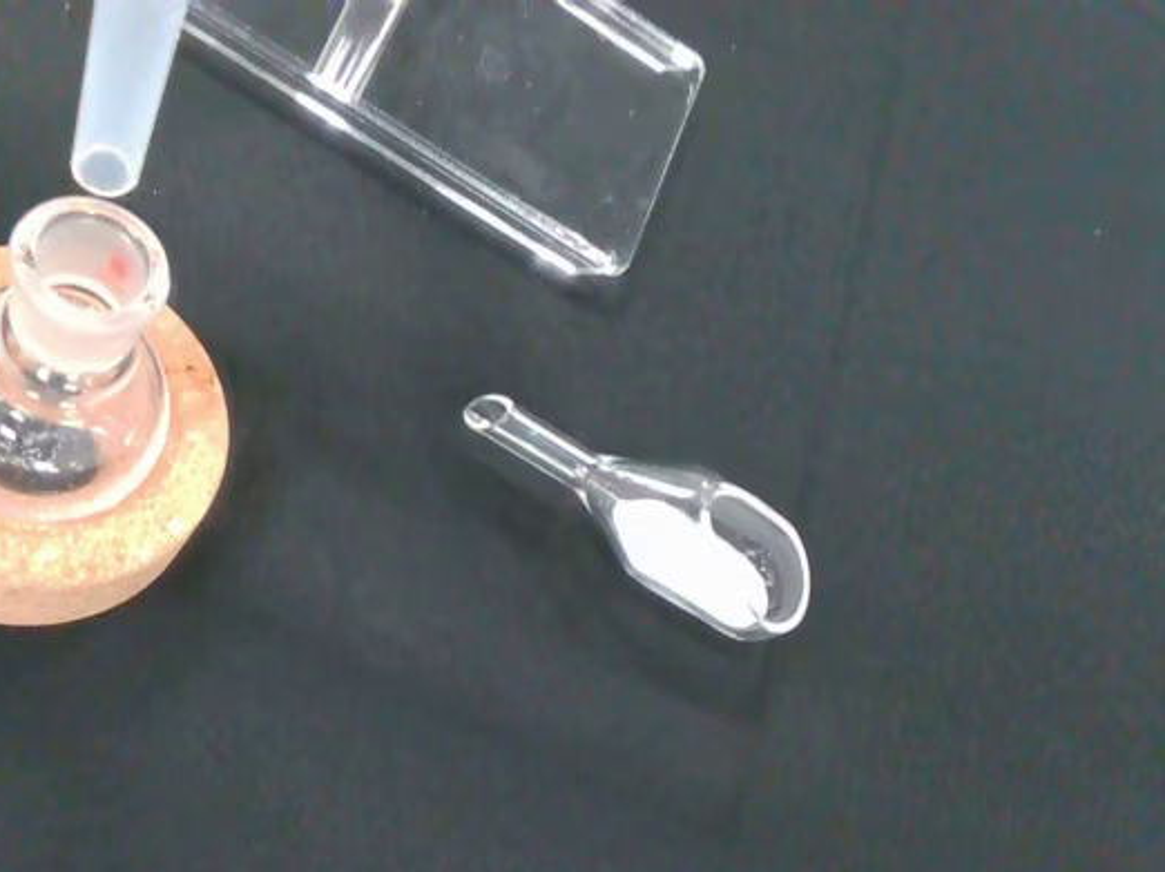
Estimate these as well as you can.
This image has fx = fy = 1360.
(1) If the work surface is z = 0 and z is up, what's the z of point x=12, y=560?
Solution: 2.8 centimeters
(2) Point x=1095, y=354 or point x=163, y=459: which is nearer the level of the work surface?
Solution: Point x=1095, y=354
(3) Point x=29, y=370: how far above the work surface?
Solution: 5.6 centimeters
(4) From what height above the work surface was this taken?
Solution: 30.0 centimeters
